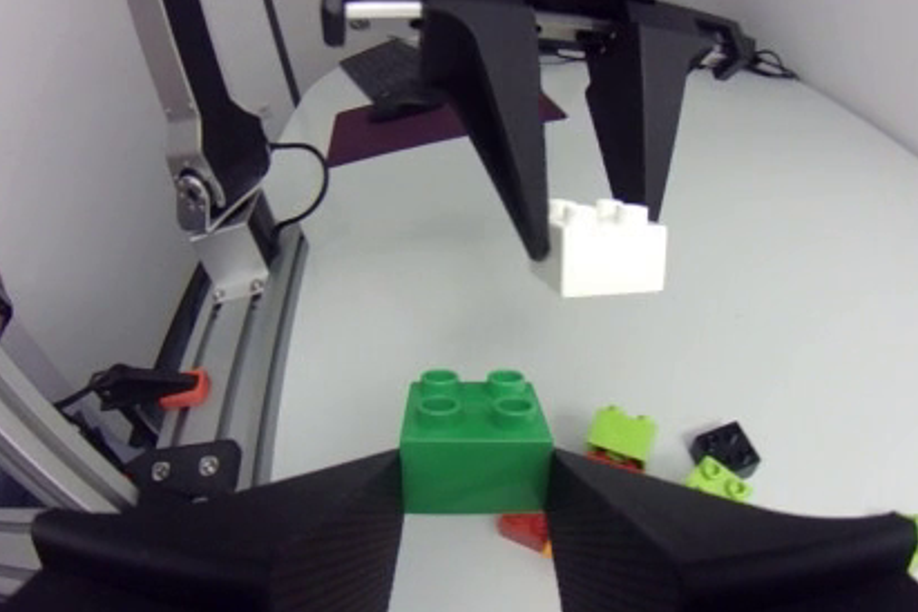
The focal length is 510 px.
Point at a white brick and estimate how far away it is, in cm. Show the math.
Position in the image: (604, 251)
Edge pixels: (599, 199), (599, 295)
Size in the image = 295 − 199 = 96 px
True size ≈ 2.6 cm
Distance = focal length × true size ÷ size in the image = 510 × 2.6 ÷ 96 = 13.8 cm
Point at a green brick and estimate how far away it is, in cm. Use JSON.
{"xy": [479, 436], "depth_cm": 10.3}
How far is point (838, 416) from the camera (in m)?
0.28
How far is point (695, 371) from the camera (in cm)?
33.1
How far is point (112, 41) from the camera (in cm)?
125.0
